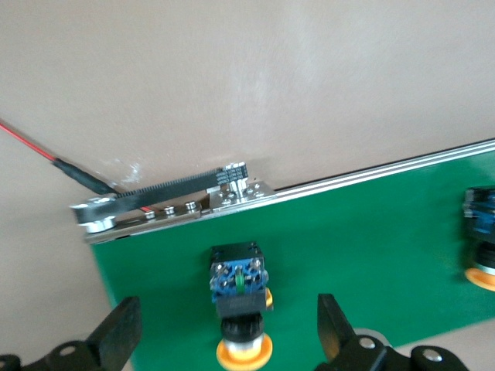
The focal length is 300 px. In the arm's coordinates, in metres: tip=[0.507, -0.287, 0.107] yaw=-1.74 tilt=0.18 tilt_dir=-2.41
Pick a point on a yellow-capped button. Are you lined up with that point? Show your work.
Yellow-capped button: pixel (241, 299)
Spot straight below the gripper: (227, 280)
Gap right in the picture: about 0.008 m
Gap up in the picture: about -0.011 m
Picture right, in the arm's axes = (cos(yaw), sin(yaw)) = (cos(-1.74), sin(-1.74)) = (-0.168, -0.986)
Picture up, in the arm's axes = (-sin(yaw), cos(yaw)) = (0.986, -0.168)
Move = gap right * picture right + gap up * picture up = 0.008 * (-0.168, -0.986) + (-0.011) * (0.986, -0.168) = (-0.012, -0.006) m
Target = tip + move = (0.507, -0.287) + (-0.012, -0.006) = (0.495, -0.293) m
Distance to move = sqrt((-0.012)^2 + (-0.006)^2) = 0.013 m
Lined up (within 0.02 m)? 0.013 < 0.02, so yes
